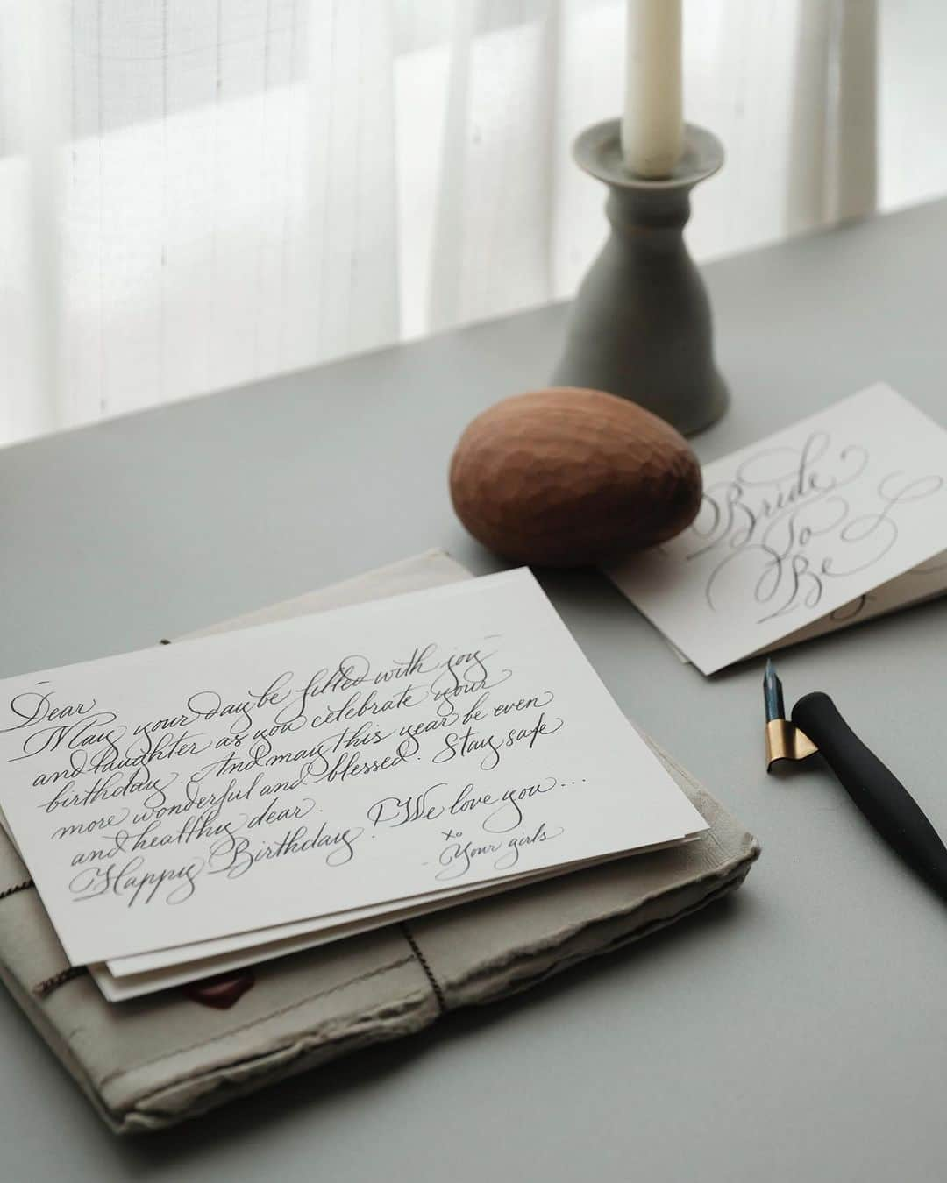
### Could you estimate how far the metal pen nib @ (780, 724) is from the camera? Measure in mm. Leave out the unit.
594

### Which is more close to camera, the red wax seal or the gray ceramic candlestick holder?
red wax seal

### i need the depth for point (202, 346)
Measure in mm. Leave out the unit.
777

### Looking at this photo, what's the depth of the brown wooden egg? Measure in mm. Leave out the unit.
625

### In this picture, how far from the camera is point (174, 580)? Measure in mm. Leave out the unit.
661

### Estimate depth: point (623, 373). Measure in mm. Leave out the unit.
703

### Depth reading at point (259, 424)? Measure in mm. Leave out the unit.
734

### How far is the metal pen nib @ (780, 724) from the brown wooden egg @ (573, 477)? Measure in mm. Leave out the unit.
96

